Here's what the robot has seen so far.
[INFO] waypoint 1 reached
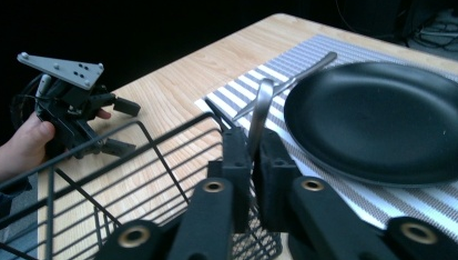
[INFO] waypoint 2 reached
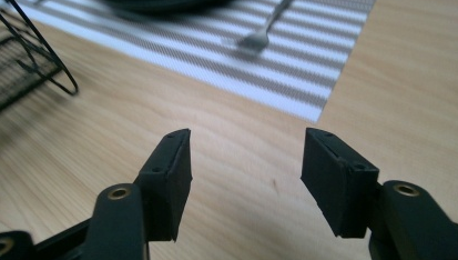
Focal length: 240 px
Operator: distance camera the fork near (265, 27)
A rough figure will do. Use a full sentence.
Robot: Measured from the camera, the fork near (265, 27) is 238 mm away.
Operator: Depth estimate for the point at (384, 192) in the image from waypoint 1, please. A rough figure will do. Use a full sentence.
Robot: The estimated depth of the point at (384, 192) in the image from waypoint 1 from the camera is 239 mm.
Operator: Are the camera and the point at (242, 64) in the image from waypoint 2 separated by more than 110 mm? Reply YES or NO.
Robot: YES
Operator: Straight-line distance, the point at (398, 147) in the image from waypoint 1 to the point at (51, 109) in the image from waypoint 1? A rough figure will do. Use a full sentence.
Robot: The distance from the point at (398, 147) in the image from waypoint 1 to the point at (51, 109) in the image from waypoint 1 is 412 mm.
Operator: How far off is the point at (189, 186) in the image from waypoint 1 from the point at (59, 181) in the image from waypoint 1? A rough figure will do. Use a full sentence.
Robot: The direct distance between the point at (59, 181) in the image from waypoint 1 and the point at (189, 186) in the image from waypoint 1 works out to 204 mm.
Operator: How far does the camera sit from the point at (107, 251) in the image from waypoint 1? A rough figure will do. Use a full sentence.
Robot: The depth of the point at (107, 251) in the image from waypoint 1 is 50 mm.
